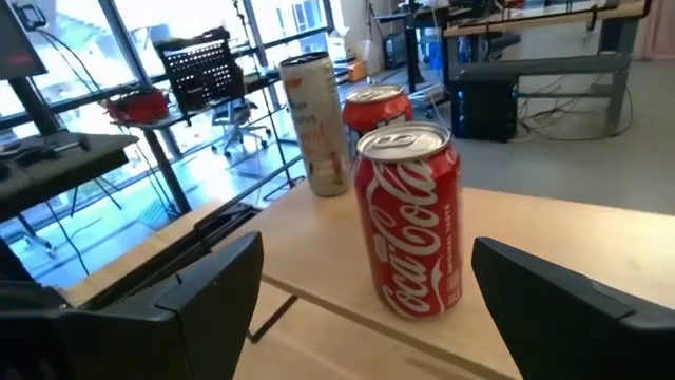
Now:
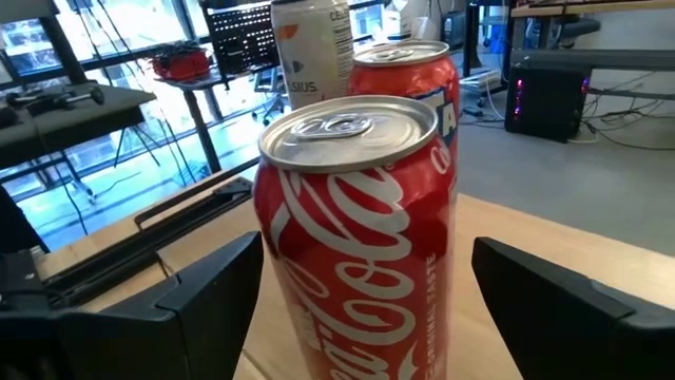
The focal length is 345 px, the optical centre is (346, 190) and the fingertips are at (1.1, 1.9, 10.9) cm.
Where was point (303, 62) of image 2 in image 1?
[306, 102]
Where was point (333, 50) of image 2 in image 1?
[327, 92]
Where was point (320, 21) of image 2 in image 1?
[316, 75]
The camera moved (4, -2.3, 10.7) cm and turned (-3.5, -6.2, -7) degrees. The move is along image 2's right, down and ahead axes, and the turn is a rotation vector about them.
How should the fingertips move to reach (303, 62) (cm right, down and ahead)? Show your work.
In image 1: (306, 102)
Lens distortion: small
With the camera's turn undone = (306, 102) rotated by (3.5, 6.2, 7) degrees = (355, 78)
Shift in x = 355 - 303 = 52 px
Pixels from centre = 355 - 346 = 9 px
Depth = (focal length × move right - pixels from centre × move ahead) / shift = (345 × 4 - 9 × 10.7) / 52 = (1380 - 96.3) / 52 = 1283.7 / 52 = 24.7 cm
Right of the camera = (x - centre x) × depth / focal length = (303 - 346) × 24.7 / 345 = -3.1 cm
Down from the camera = (y - centre y) × depth / focal length = (62 - 190) × 24.7 / 345 = -9.2 cm
Offset = (right, down, depth) - fingertips = (-3.1, -9.2, 24.7) - (1.1, 1.9, 10.9) = (-4.2, -11.1, 13.8) cm
If I closed now, would that point be between the fingertips? no
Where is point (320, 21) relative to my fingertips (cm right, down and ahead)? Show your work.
In image 1: (316, 75)
Lens distortion: small
With the camera's turn undone = (316, 75) rotated by (3.5, 6.2, 7) degrees = (369, 51)
Shift in x = 369 - 320 = 49 px
Pixels from centre = 369 - 346 = 23 px
Depth = (focal length × move right - pixels from centre × move ahead) / shift = (345 × 4 - 23 × 10.7) / 49 = (1380 - 246.1) / 49 = 1133.9 / 49 = 23.1 cm
Right of the camera = (x - centre x) × depth / focal length = (320 - 346) × 23.1 / 345 = -1.7 cm
Down from the camera = (y - centre y) × depth / focal length = (21 - 190) × 23.1 / 345 = -11.3 cm
Offset = (right, down, depth) - fingertips = (-1.7, -11.3, 23.1) - (1.1, 1.9, 10.9) = (-2.8, -13.2, 12.2) cm
If I closed now, would that point be between the fingertips? no
